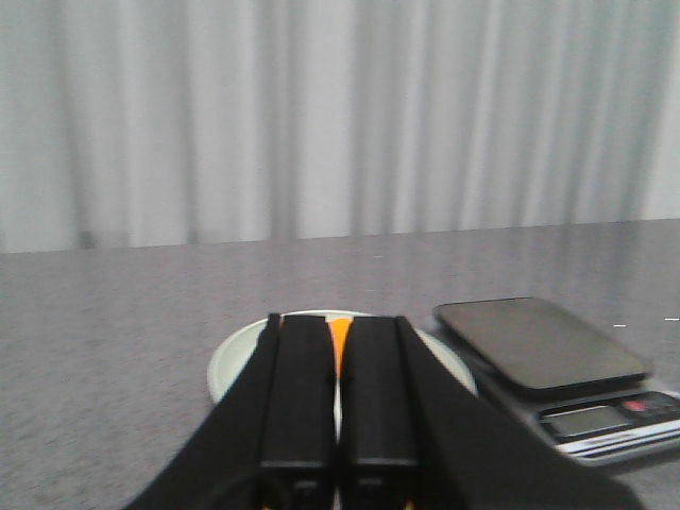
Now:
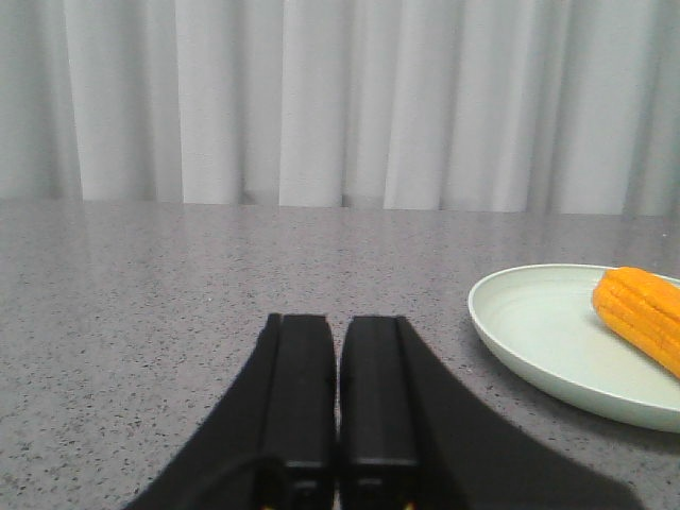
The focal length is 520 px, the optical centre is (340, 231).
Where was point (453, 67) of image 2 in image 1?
[192, 108]
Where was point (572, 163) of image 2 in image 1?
[307, 196]
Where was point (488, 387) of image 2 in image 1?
hidden
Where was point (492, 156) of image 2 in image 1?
[237, 192]
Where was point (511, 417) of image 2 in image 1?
hidden
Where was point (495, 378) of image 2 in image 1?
hidden
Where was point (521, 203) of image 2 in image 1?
[266, 233]
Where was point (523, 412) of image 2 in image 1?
hidden
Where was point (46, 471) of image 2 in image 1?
out of view
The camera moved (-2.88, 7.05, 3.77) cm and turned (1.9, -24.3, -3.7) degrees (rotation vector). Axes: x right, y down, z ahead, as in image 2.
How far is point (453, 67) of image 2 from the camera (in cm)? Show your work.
Match in image 1: (192, 108)
Lens distortion: small
With the camera's turn undone = (192, 108) rotated by (-1.9, 24.3, 3.7) degrees = (424, 127)
Parallax in y = 127 - 67 = 60 px
Pixels from centre = 127 - 231 = -104 px
Depth = (focal length × move down - pixels from centre × move ahead) / parallax = (520 × 7.05 - (-104) × 3.77) / 60 = (3666 - (-392.08)) / 60 = 4058.08 / 60 = 67.6 cm
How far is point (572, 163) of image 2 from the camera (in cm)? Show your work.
Match in image 1: (307, 196)
Lens distortion: small
With the camera's turn undone = (307, 196) rotated by (-1.9, 24.3, 3.7) degrees = (538, 217)
Parallax in y = 217 - 163 = 54 px
Pixels from centre = 217 - 231 = -14 px
Depth = (focal length × move down - pixels from centre × move ahead) / parallax = (520 × 7.05 - (-14) × 3.77) / 54 = (3666 - (-52.78)) / 54 = 3718.78 / 54 = 68.9 cm
